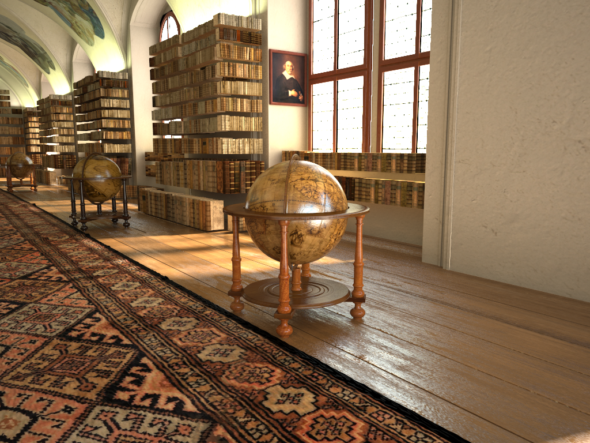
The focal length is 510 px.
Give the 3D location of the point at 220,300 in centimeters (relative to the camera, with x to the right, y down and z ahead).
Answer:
(-74, 68, 509)

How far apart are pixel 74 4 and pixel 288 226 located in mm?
15379

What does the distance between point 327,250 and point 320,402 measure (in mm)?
1588

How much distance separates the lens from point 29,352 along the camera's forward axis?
3.70 metres

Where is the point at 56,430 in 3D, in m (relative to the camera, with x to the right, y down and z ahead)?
(-1.25, 1.04, 2.67)

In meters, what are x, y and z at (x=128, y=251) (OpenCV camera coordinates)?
(-2.47, 0.29, 7.57)

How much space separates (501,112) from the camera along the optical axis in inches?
221

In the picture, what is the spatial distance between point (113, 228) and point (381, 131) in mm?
5339

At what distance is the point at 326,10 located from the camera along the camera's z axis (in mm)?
9351

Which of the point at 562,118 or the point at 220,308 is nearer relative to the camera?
the point at 220,308

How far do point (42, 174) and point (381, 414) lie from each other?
23675 millimetres

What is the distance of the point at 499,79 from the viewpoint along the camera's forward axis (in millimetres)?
5585

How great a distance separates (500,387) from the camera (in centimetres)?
321

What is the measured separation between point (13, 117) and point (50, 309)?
28.6 meters

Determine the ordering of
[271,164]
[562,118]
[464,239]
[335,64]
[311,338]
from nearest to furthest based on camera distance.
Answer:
[311,338] → [562,118] → [464,239] → [335,64] → [271,164]

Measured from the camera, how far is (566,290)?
17.0 ft

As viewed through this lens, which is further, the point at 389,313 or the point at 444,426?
the point at 389,313

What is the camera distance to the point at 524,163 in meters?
5.44

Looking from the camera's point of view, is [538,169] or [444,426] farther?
[538,169]

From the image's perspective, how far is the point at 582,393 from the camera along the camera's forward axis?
315 cm

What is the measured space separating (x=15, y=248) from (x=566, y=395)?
24.4 ft

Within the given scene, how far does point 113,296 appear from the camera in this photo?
514cm

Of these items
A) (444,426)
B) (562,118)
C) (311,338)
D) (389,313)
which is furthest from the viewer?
(562,118)
